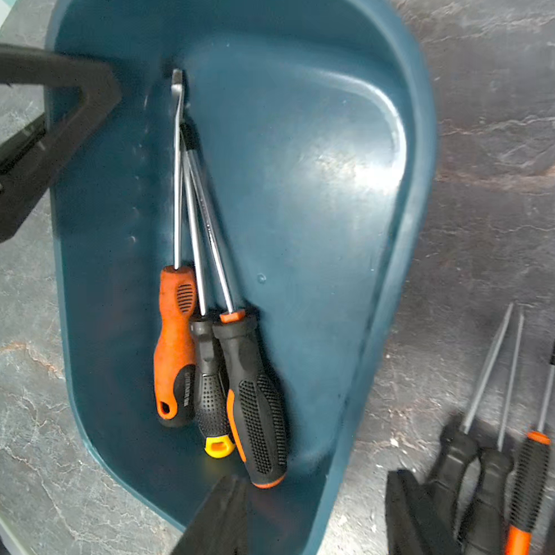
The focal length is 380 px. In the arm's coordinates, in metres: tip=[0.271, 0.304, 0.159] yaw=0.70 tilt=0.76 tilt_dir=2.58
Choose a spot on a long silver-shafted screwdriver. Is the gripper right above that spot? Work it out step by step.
Long silver-shafted screwdriver: pixel (456, 456)
Spot straight below the gripper: (380, 441)
Gap right in the picture ≈ 0.043 m
Gap up in the picture ≈ -0.003 m
Picture right, in the arm's axes = (cos(yaw), sin(yaw)) = (cos(0.70), sin(0.70)) = (0.765, 0.644)
Picture up, in the arm's axes = (-sin(yaw), cos(yaw)) = (-0.644, 0.765)
Move = gap right · picture right + gap up · picture up = 0.043 · (0.765, 0.644) + (-0.003) · (-0.644, 0.765) = (0.035, 0.025) m
Goal = tip + move = (0.271, 0.304) + (0.035, 0.025) = (0.306, 0.329) m
Length of the move = √(0.035² + 0.025²) = 0.043 m
Lined up (within 0.02 m)? 0.043 ≥ 0.02, so no
